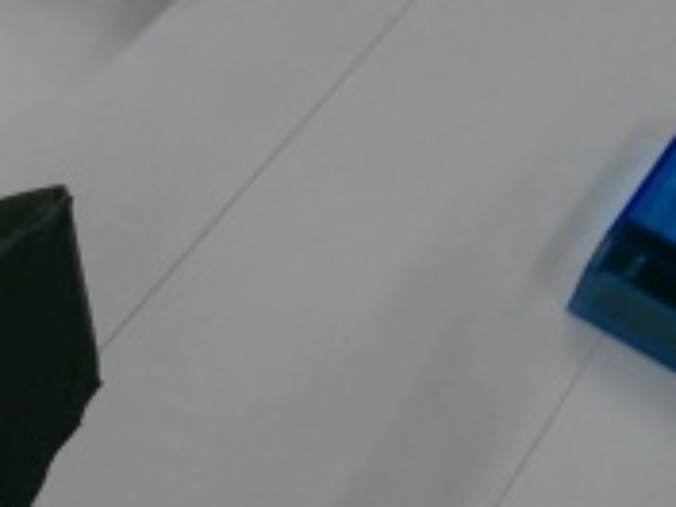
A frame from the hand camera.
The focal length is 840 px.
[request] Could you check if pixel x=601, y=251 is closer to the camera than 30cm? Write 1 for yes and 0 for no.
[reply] 1
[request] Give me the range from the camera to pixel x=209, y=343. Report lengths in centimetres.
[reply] That's 19.3cm.
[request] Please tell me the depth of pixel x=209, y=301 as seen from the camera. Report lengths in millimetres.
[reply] About 198mm from the camera.
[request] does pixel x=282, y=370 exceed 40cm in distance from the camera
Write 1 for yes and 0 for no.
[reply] 0
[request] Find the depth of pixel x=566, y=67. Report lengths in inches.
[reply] 8.9in.
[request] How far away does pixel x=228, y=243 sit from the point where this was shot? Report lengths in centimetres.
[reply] Roughly 20.5cm from the viewpoint.
